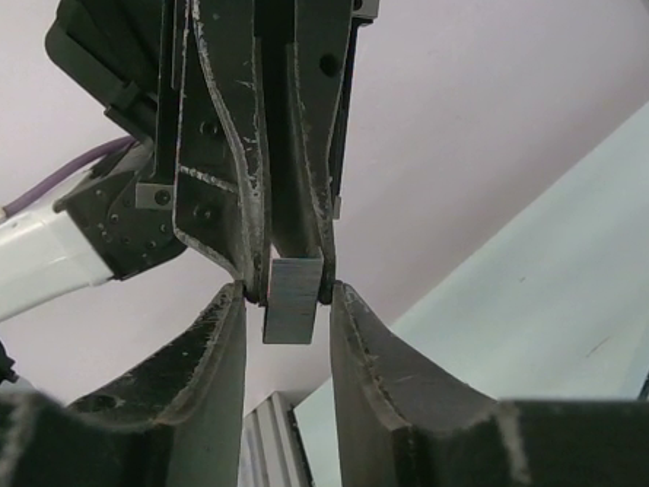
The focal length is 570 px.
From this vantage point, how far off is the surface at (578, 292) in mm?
584mm.
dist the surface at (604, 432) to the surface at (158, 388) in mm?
61mm.
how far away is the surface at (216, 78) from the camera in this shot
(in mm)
174mm.
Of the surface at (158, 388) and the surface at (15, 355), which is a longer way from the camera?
The surface at (15, 355).
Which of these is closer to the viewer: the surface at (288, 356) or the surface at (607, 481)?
The surface at (607, 481).
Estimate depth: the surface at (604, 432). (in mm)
34mm.
